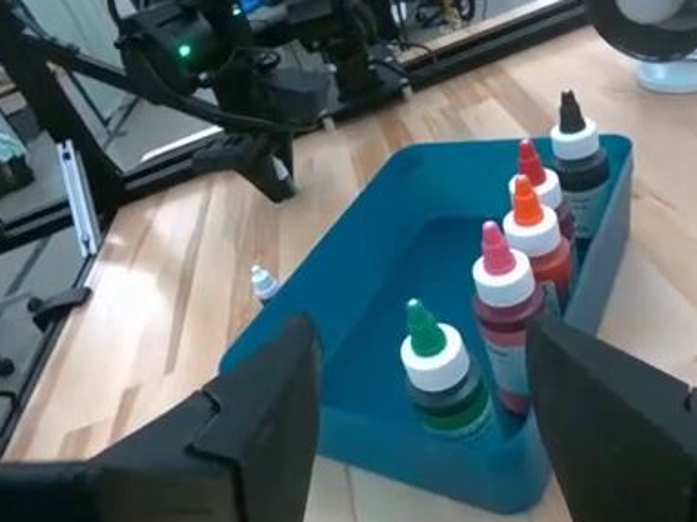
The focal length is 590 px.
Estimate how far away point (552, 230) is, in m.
0.296
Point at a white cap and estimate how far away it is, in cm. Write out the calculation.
Position in the image: (435, 373)
Endpoints: (406, 371), (465, 348)
Apparent size = √((465 − 406)² + (371 − 348)²) = 63 px
Real size ≈ 2.7 cm
Distance = focal length × real size ÷ apparent size = 590 × 2.7 ÷ 63 = 25.3 cm
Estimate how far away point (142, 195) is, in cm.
80.0
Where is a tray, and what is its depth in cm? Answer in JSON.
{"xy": [395, 255], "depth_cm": 48.1}
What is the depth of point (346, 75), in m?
0.752
